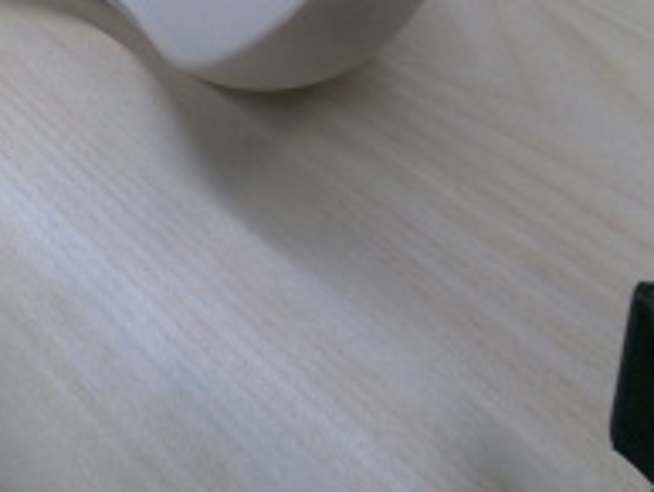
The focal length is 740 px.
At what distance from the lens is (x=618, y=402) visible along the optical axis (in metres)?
0.098

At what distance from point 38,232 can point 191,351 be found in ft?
0.127

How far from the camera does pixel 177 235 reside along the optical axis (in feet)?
0.457

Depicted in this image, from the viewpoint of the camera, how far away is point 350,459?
0.402ft

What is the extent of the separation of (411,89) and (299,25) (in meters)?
0.044

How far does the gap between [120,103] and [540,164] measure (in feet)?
0.287

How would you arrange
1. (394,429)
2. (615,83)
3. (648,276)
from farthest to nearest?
1. (615,83)
2. (648,276)
3. (394,429)

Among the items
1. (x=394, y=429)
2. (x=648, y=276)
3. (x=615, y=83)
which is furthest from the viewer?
(x=615, y=83)

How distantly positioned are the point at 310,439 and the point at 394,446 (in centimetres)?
1.4

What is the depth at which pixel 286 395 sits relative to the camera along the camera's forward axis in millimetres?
127

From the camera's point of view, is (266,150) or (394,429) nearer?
(394,429)

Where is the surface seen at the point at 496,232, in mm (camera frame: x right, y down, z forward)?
(32, -2, 148)

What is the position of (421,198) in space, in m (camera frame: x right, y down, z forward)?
(0.018, -0.009, 0.149)

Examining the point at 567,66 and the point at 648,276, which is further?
the point at 567,66

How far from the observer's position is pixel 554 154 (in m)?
0.158

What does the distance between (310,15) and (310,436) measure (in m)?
0.070

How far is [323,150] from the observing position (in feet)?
0.500

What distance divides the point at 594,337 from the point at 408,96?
0.061 meters

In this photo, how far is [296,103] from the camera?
15.8cm

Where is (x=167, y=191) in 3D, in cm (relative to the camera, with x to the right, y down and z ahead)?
(-3.2, -1.1, 14.4)

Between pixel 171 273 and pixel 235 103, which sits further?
pixel 235 103

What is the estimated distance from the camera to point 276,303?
13.5 cm

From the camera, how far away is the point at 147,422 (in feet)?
0.397
